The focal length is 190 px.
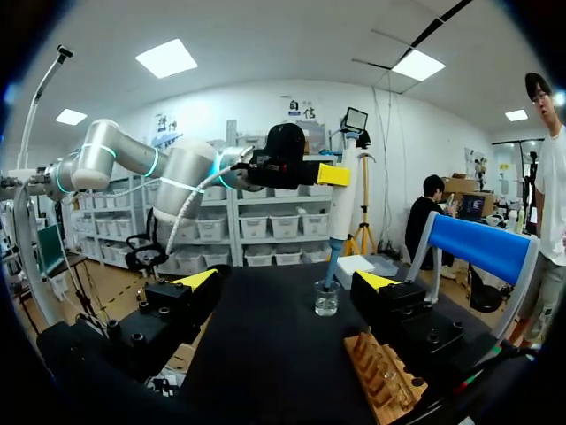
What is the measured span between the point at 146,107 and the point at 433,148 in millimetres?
5016

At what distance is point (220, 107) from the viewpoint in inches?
87.08

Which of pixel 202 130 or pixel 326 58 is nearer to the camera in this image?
pixel 326 58

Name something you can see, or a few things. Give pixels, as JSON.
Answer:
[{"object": "small clear glass beaker", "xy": [326, 300]}]

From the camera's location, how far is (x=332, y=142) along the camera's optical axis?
229.4cm

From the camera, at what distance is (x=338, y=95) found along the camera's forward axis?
7.459 ft

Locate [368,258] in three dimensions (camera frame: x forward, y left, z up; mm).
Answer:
(660, -319, -203)

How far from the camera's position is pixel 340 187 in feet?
0.751

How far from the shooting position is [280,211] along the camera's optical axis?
218.5cm

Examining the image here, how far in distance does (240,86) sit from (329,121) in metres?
1.349

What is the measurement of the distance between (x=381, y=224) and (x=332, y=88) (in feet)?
6.899

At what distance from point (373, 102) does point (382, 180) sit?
121.9 cm

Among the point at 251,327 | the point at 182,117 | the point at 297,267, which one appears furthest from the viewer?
the point at 182,117

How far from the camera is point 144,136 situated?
2.169m

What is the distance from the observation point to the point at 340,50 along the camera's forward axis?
59.82 inches

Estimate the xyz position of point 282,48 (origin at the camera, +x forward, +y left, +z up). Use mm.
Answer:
(1526, 45, 1765)

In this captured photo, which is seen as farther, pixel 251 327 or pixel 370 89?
pixel 370 89

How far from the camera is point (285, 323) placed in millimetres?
402
